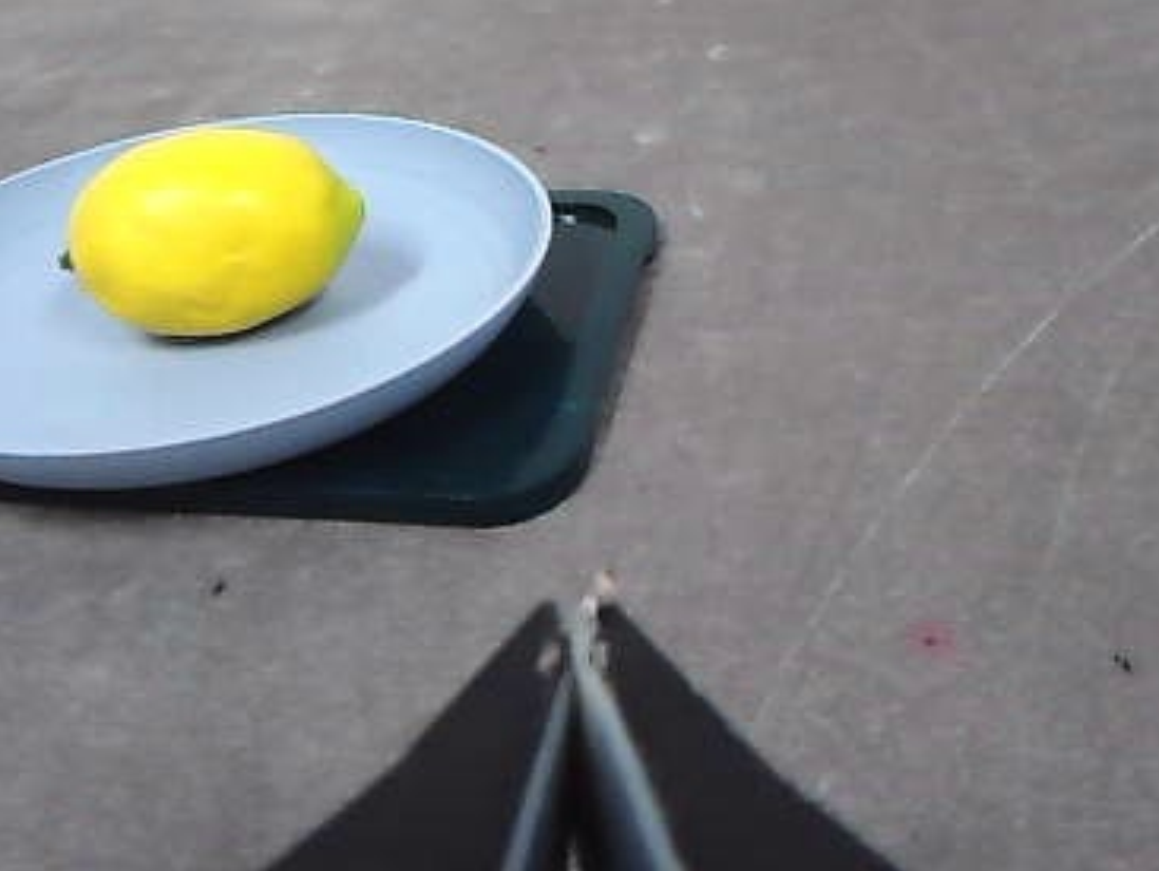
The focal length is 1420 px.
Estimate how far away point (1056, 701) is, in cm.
28.6
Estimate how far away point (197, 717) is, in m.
0.304
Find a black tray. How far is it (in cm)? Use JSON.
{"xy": [482, 454], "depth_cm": 36.3}
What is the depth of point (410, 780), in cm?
9.4
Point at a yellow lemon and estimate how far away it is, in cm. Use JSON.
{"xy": [204, 232], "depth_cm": 38.4}
